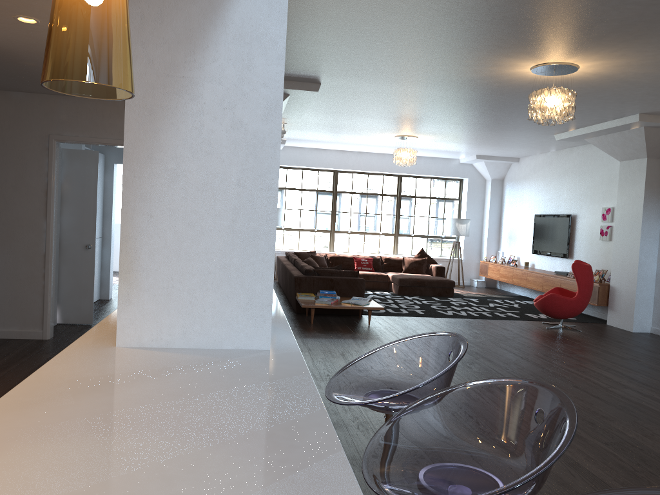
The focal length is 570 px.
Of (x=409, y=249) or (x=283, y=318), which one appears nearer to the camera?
(x=283, y=318)

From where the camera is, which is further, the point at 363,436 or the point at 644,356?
the point at 644,356

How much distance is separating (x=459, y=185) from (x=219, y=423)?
13106 mm

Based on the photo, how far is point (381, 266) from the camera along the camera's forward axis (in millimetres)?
12411

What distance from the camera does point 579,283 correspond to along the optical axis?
804 cm

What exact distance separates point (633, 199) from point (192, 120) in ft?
26.4

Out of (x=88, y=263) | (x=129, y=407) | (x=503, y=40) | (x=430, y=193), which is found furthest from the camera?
(x=430, y=193)

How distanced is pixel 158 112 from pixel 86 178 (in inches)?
194

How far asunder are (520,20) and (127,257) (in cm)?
355

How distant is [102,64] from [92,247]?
20.5 ft

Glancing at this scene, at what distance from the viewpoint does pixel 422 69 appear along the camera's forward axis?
19.3ft

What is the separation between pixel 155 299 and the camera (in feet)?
7.36

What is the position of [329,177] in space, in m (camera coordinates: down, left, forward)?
(-1.65, 0.01, 13.47)

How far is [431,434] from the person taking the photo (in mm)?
1584

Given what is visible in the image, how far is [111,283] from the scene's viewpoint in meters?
8.74

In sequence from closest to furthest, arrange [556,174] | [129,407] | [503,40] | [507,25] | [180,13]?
1. [129,407]
2. [180,13]
3. [507,25]
4. [503,40]
5. [556,174]

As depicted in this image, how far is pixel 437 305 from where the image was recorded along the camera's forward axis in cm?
992

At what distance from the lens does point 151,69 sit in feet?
7.19

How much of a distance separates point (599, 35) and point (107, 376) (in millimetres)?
4489

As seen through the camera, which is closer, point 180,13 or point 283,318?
point 180,13

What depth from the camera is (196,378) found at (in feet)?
6.12

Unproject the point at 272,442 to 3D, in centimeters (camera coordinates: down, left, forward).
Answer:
(47, 14, 138)

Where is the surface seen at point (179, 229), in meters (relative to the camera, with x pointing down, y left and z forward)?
(-0.07, 0.59, 2.24)
